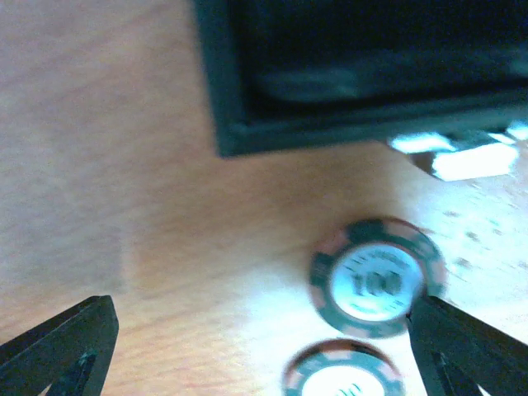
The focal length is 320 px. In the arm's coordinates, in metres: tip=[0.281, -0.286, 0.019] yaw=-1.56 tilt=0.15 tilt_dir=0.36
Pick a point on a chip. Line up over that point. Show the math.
Chip: pixel (369, 271)
Where the gripper would land: (264, 300)
Offset right in the picture ≈ 0.031 m
Offset up in the picture ≈ 0.012 m
Picture right, in the arm's axes = (cos(yaw), sin(yaw)) = (cos(-1.56), sin(-1.56)) = (0.011, -1.000)
Picture up, in the arm's axes = (-sin(yaw), cos(yaw)) = (1.000, 0.011)
Move = offset right × picture right + offset up × picture up = 0.031 × (0.011, -1.000) + 0.012 × (1.000, 0.011) = (0.012, -0.031) m
Target = tip + move = (0.281, -0.286) + (0.012, -0.031) = (0.293, -0.317) m
Length of the move = √(0.012² + (-0.031)²) = 0.033 m
Lined up to begin with (within 0.02 m)? 0.033 ≥ 0.02, so no
